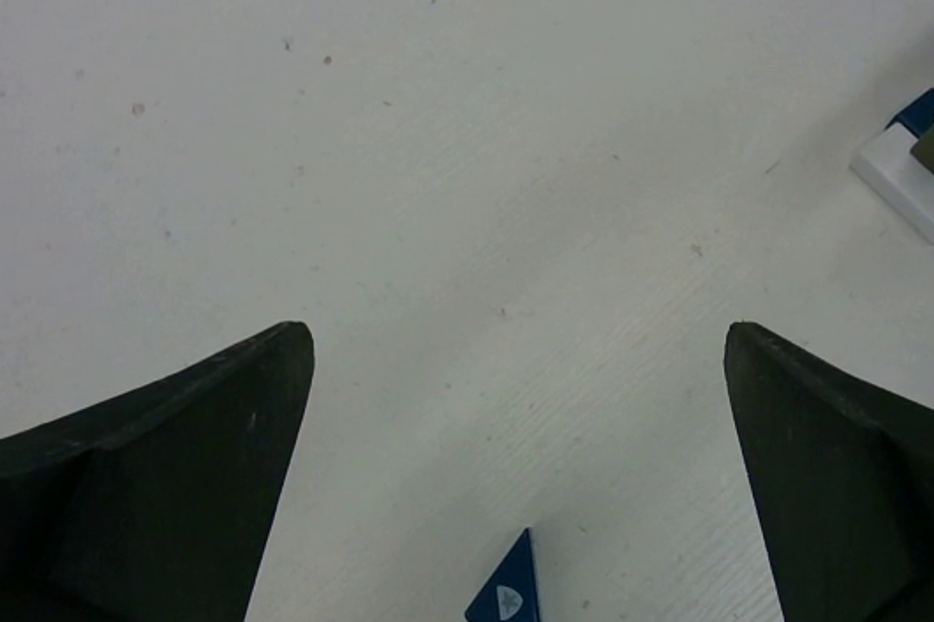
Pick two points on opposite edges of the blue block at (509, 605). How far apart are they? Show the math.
Actual size ~ 2.7 cm
Edges: (468, 610), (538, 602)
Apparent size = sqrt((538 - 468)**2 + (610 - 602)**2) = 70 px
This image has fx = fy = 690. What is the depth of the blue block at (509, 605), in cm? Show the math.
Distance from the camera = focal length * actual size / apparent size = 690 * 2.7 / 70 = 26.6 cm
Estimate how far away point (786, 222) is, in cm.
35.1
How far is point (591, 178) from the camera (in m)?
0.361
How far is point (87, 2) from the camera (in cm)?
41.0
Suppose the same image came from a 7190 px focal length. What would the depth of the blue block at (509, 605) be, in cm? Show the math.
Distance from the camera = focal length * actual size / apparent size = 7190 * 2.7 / 70 = 277.3 cm
